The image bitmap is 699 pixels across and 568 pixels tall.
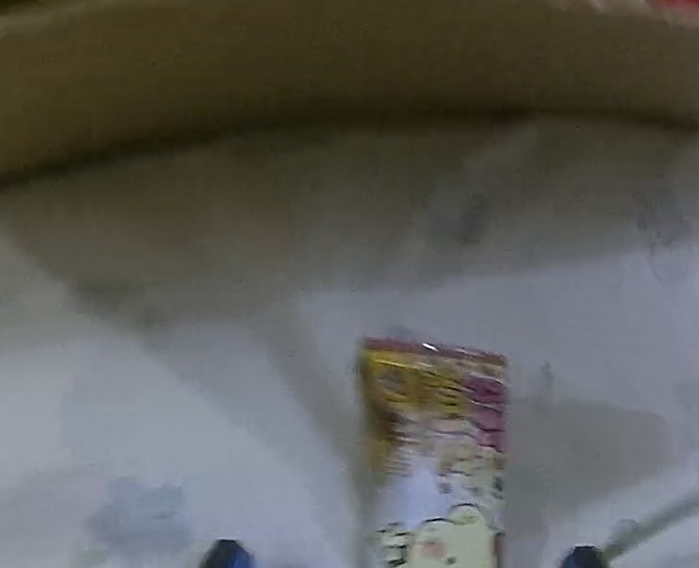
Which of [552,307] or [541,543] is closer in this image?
[541,543]

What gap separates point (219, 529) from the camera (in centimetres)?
11.8

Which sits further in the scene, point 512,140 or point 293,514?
point 512,140

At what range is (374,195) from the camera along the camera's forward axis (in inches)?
6.07

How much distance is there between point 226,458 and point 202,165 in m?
0.076

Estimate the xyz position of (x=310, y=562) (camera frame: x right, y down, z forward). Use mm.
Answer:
(-9, 61, 118)

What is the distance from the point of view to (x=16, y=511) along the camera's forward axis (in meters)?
0.113

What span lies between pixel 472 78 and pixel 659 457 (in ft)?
0.360

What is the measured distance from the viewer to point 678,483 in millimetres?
134

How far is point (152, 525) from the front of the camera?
117 mm

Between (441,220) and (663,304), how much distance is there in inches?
2.78

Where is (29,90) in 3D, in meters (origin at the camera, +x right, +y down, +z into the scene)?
(-0.056, -0.037, 0.088)

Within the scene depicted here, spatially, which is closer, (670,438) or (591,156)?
(670,438)

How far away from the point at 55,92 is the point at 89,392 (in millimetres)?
69

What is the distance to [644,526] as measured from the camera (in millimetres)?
128

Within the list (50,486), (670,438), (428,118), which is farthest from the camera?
(428,118)

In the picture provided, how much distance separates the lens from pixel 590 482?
132 mm

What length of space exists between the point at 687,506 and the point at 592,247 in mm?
79

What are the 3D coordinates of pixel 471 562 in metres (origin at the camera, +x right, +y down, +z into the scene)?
(0.028, 0.064, 0.121)

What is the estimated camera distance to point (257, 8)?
0.080m

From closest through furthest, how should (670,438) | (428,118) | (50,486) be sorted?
(50,486), (670,438), (428,118)

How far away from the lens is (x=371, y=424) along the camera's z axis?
5.15 inches
